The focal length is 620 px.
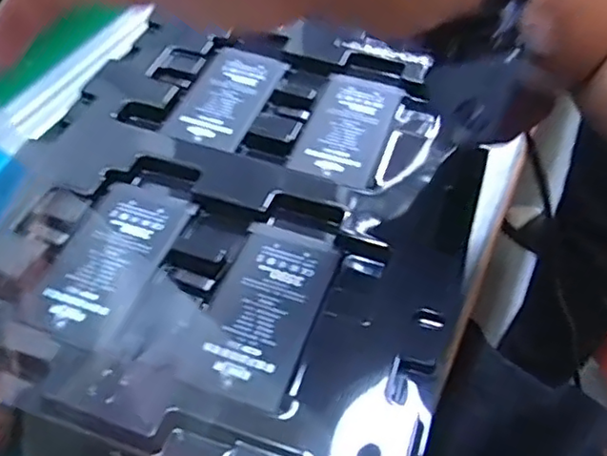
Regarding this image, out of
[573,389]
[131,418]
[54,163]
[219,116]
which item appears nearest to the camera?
[131,418]

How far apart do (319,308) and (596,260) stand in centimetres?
69.5

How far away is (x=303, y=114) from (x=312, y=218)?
0.08 m

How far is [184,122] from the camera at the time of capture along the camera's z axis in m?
0.34

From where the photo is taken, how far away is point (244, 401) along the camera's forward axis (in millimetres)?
227

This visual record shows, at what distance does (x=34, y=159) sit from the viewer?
0.30m

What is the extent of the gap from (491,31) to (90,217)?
0.625ft

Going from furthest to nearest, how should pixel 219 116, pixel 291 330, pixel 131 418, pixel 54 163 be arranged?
pixel 219 116
pixel 54 163
pixel 291 330
pixel 131 418

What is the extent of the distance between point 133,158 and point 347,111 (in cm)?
12.0

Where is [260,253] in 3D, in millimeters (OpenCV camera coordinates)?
(-19, 11, 276)

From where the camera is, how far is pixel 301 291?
0.859 feet

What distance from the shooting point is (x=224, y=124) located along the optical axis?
0.34m

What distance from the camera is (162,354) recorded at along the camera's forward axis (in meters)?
0.24

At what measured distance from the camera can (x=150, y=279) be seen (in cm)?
26.2

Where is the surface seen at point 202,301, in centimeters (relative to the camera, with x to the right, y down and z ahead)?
(-4.2, 3.1, 25.7)

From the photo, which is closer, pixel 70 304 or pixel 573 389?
pixel 70 304

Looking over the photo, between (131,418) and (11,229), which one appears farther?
(11,229)

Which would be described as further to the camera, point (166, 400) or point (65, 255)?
point (65, 255)

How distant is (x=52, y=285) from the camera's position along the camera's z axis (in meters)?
0.26

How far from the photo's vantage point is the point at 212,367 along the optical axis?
0.24 metres

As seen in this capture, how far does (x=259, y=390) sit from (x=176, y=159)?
132mm

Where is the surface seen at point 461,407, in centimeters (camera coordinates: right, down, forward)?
(11.9, 13.5, 46.4)

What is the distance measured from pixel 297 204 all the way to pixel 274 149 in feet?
0.15
